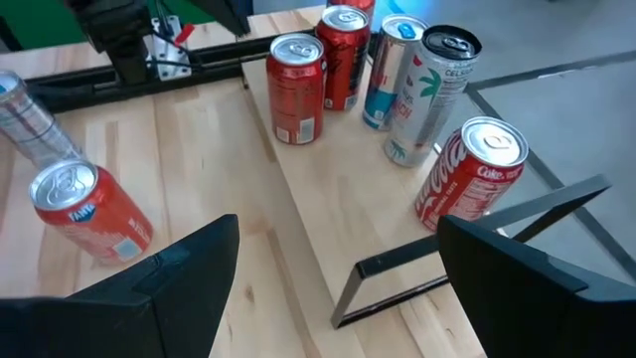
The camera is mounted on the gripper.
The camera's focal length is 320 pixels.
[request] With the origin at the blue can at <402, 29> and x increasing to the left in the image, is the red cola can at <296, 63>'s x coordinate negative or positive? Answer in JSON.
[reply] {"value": "positive"}
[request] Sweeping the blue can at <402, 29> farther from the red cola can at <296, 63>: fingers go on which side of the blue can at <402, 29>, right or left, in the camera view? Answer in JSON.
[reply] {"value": "left"}
